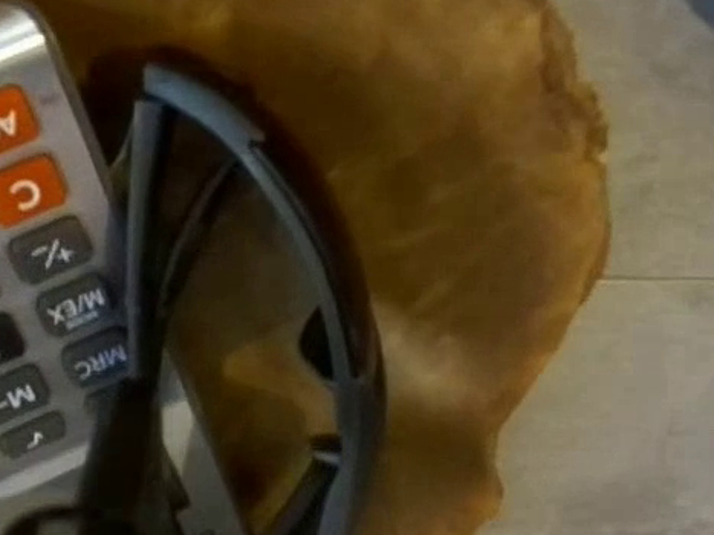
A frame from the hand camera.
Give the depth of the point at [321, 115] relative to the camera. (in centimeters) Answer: About 20.1 centimeters.
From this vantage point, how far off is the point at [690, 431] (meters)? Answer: Depth: 0.317 meters.
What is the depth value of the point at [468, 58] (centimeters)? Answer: Roughly 19.1 centimeters from the viewpoint.
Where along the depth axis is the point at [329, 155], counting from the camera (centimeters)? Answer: The depth is 20.5 centimeters.
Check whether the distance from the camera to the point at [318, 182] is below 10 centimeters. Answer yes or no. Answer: no
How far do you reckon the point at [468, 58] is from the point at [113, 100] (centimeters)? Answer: Estimated: 6.3 centimeters.
